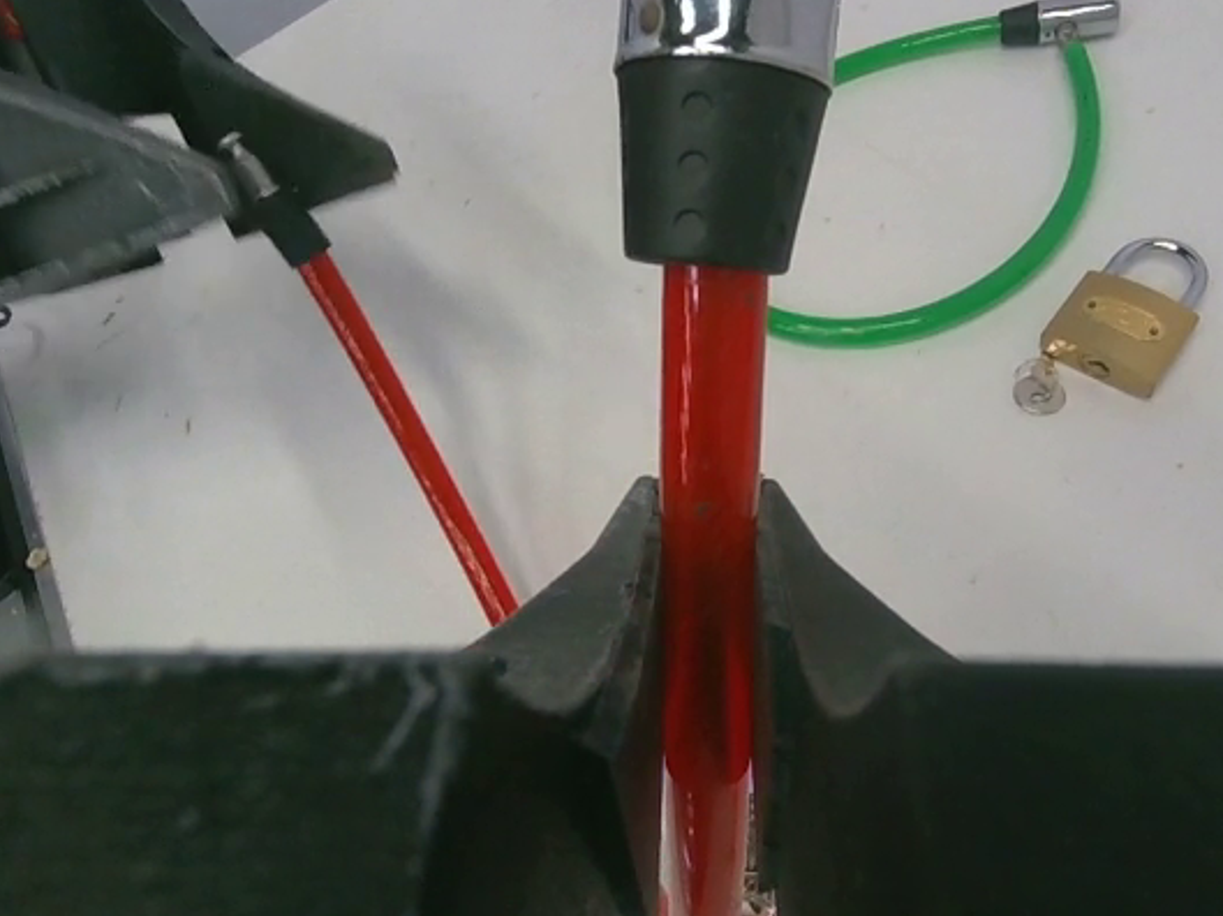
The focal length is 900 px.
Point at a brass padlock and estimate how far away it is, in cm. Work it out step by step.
Pixel: (1120, 329)
Edges: (1082, 277), (1182, 344)
Span in the image = sqrt((1182 - 1082)**2 + (344 - 277)**2) = 120 px
True span ~ 4.8 cm
Distance from the camera = focal length * true span / span in the image = 900 * 4.8 / 120 = 36.0 cm
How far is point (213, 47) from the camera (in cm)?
32.8
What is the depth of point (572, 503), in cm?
38.7
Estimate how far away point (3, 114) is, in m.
0.23
